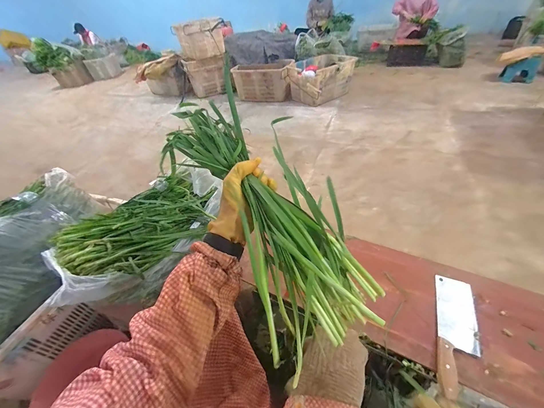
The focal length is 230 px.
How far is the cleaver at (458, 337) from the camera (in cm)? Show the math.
Endpoints: (453, 278), (455, 401)
Real span ≈ 28.7 cm
Apparent span = √((455 − 453)² + (401 − 278)²) = 123 px
Distance = focal length × real span ÷ apparent span = 230 × 28.7 ÷ 123 = 53.7 cm
